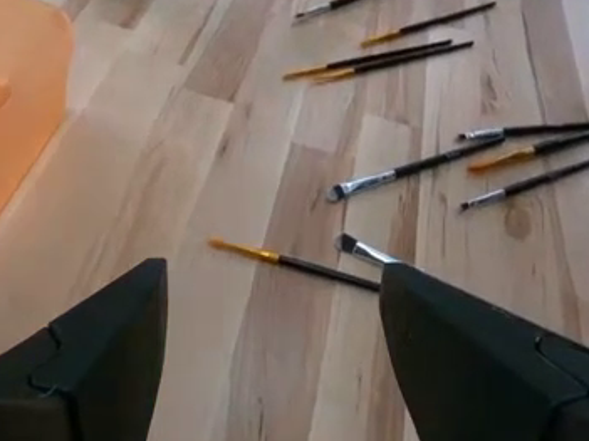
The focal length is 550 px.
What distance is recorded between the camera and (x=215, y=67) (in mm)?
385

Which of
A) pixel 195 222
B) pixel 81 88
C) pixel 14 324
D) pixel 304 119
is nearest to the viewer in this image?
pixel 14 324

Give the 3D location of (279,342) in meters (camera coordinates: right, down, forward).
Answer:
(-0.008, 0.062, 0.278)

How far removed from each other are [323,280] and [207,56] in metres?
0.193

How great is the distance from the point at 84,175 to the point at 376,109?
21.1 cm

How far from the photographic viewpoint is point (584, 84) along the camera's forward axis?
48.2cm

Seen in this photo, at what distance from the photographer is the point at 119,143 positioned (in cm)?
32.4

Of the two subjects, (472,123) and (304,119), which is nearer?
(304,119)

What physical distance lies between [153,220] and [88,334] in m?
0.234

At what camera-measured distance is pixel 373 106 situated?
1.316 ft

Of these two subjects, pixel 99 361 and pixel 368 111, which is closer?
pixel 99 361

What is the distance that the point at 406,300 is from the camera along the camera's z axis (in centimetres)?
9.6

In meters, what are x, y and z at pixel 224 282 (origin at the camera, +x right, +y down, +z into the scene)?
(-0.038, 0.033, 0.289)

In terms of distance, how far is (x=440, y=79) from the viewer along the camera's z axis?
0.439m

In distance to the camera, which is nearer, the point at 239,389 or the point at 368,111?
the point at 239,389

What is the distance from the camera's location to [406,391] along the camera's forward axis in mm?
99

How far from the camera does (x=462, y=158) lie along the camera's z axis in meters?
0.392

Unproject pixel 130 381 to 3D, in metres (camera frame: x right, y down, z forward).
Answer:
(-0.024, 0.024, 0.078)

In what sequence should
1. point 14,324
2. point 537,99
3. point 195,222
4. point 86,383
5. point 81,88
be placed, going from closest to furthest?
point 86,383 → point 14,324 → point 195,222 → point 81,88 → point 537,99

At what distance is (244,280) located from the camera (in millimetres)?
293

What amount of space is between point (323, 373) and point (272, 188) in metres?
0.115

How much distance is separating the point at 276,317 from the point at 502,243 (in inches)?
6.20

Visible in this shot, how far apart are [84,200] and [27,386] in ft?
0.835
